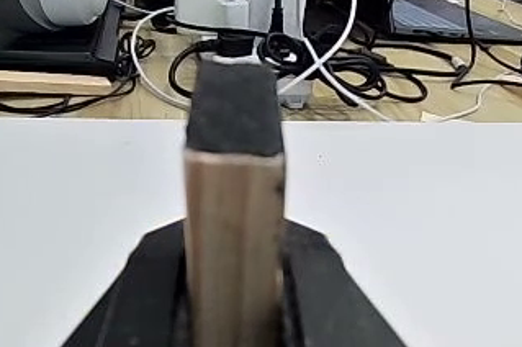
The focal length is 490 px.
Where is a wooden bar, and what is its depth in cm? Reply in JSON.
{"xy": [234, 180], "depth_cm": 6.0}
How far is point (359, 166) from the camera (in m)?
0.327
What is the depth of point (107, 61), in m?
0.439
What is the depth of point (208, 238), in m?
0.063
